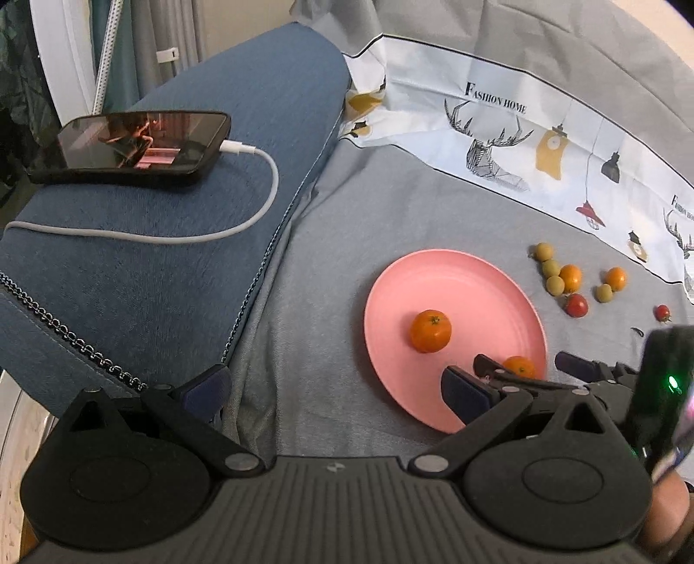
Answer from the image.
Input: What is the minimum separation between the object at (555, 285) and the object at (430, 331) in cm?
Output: 19
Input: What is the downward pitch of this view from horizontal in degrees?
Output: 55
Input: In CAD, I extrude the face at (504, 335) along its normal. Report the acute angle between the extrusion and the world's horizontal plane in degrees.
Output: 80
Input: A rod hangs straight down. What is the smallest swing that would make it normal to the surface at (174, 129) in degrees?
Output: 5
